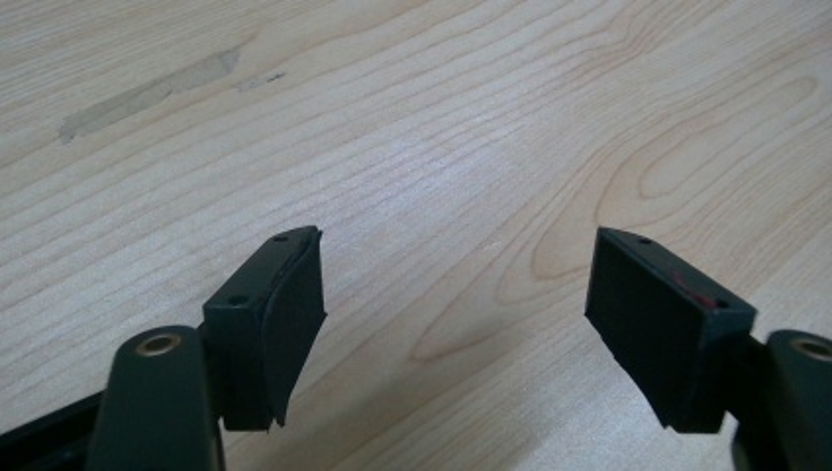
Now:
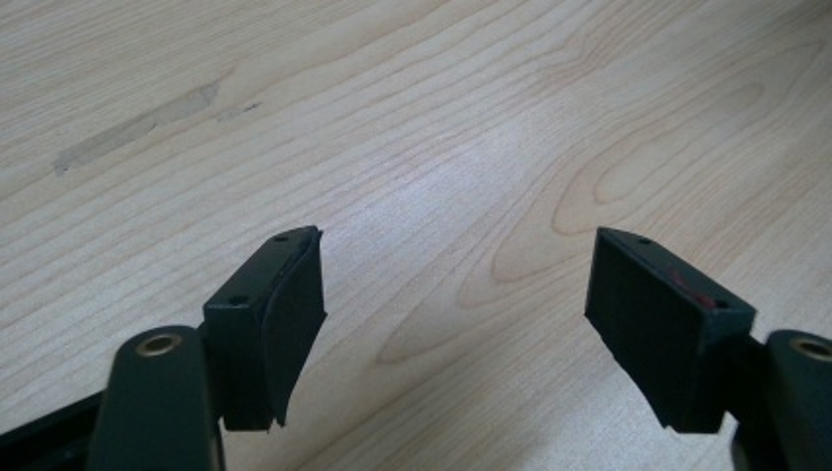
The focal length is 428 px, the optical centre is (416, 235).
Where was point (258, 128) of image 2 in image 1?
[282, 101]
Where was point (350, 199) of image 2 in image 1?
[381, 182]
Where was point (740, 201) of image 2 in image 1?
[791, 201]
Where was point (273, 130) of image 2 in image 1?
[299, 104]
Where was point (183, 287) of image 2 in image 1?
[201, 271]
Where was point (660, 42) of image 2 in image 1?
[709, 27]
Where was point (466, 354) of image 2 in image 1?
[504, 353]
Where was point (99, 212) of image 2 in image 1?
[109, 186]
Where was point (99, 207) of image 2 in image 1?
[109, 179]
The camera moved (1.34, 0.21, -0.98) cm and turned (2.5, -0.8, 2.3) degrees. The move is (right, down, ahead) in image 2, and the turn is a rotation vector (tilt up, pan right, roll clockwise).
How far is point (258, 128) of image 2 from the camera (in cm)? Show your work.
In image 1: (282, 101)
Lens distortion: small
Corrected for the turn = (282, 101) rotated by (-2.5, 0.8, -2.3) degrees = (285, 127)
Parallax in x = 285 - 258 = 27 px
Pixels from centre = 285 - 416 = -131 px
Depth = (focal length * move right - pixels from centre * move ahead) / parallax = (428 * 1.34 - (-131) * (-0.98)) / 27 = (573.52 - 128.38) / 27 = 445.14 / 27 = 16.5 cm
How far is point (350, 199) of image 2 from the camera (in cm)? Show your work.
In image 1: (381, 182)
Lens distortion: small
Corrected for the turn = (381, 182) rotated by (-2.5, 0.8, -2.3) degrees = (385, 202)
Parallax in x = 385 - 350 = 35 px
Pixels from centre = 385 - 416 = -31 px
Depth = (focal length * move right - pixels from centre * move ahead) / parallax = (428 * 1.34 - (-31) * (-0.98)) / 35 = (573.52 - 30.38) / 35 = 543.14 / 35 = 15.5 cm
